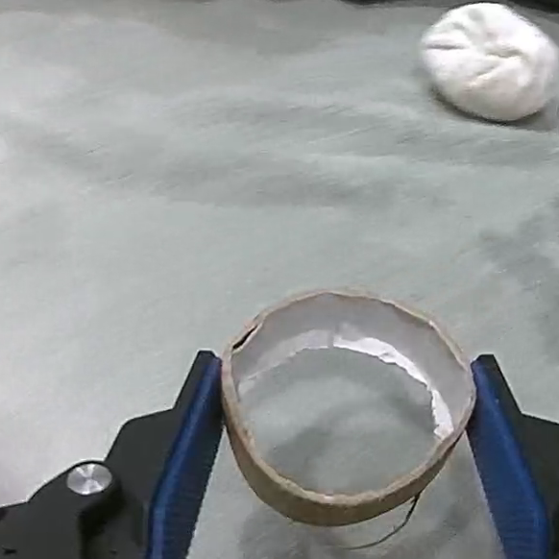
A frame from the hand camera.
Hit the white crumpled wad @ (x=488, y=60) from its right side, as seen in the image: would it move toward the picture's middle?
yes
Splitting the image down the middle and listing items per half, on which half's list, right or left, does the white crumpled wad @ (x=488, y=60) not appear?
left
